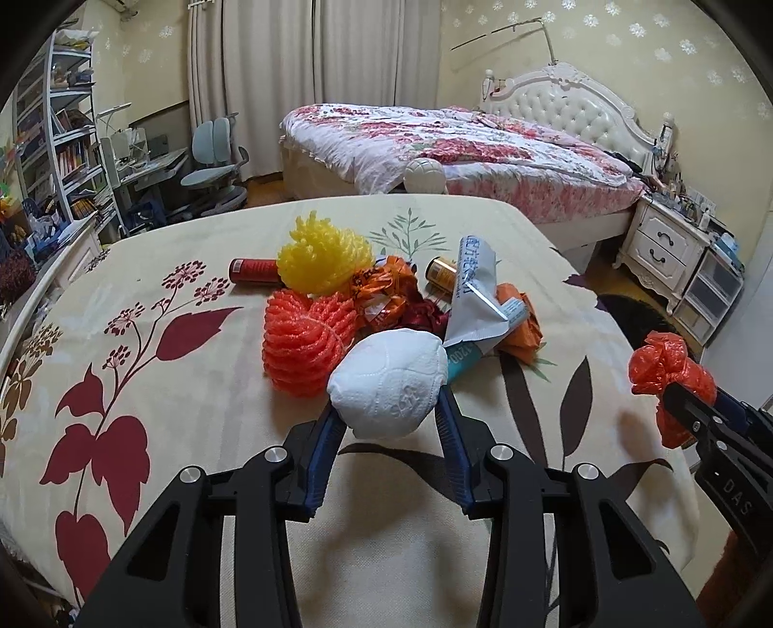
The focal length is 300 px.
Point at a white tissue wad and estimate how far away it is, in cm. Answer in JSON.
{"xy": [385, 387], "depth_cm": 10.0}
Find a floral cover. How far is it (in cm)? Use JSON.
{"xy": [543, 171], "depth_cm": 78.7}
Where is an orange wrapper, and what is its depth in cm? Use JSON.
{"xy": [522, 343], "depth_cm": 18.6}
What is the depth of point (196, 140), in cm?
166.2
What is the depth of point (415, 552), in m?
0.110
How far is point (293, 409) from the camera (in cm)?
16.5
